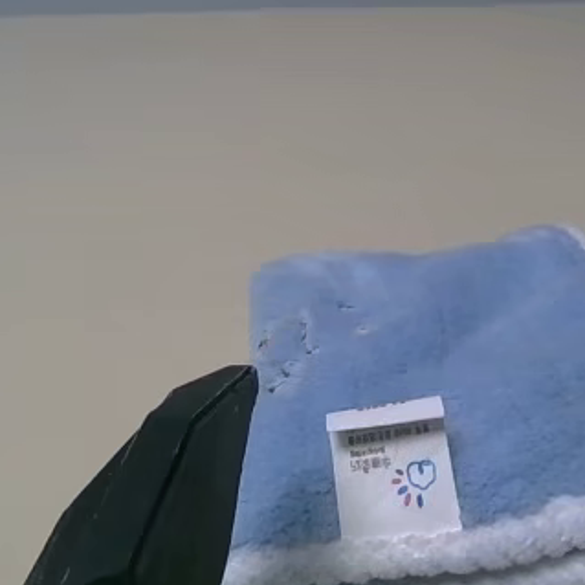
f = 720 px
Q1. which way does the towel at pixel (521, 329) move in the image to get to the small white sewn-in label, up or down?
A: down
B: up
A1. A

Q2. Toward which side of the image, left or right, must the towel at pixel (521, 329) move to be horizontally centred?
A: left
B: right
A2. A

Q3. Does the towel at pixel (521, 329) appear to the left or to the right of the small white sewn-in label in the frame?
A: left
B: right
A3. B

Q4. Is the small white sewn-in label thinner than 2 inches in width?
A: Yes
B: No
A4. A

